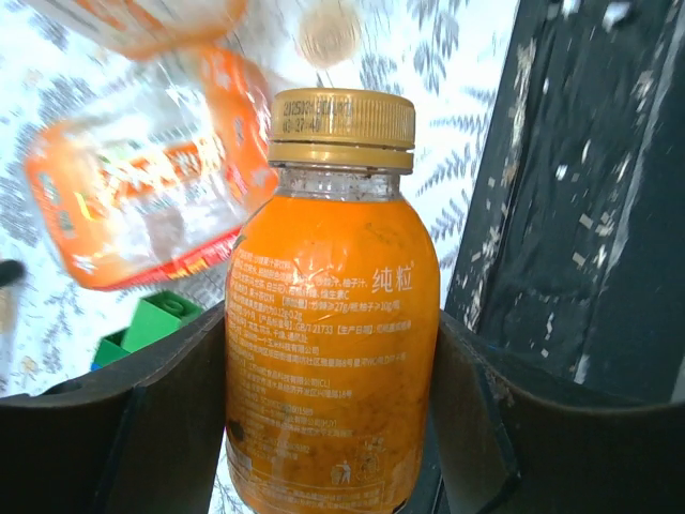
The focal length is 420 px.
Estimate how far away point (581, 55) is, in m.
0.246
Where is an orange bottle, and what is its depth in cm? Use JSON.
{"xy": [334, 297], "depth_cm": 9.5}
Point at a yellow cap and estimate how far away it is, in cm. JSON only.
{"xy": [338, 127], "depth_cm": 9.8}
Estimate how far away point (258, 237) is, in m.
0.105
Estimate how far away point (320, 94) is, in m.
0.098
